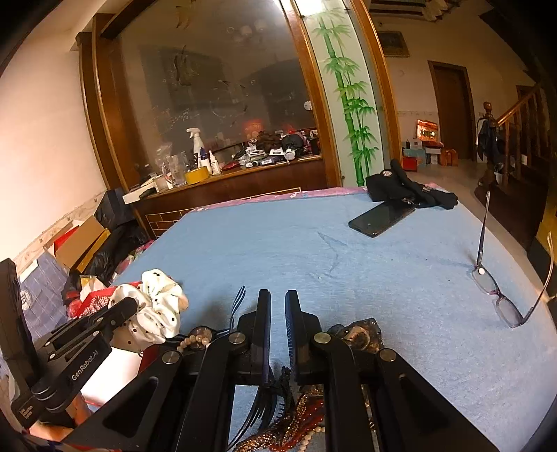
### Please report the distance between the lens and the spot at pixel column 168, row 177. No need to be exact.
~924 millimeters

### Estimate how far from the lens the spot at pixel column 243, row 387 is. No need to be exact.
~192 millimeters

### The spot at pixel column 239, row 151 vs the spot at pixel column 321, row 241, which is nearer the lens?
the spot at pixel column 321, row 241

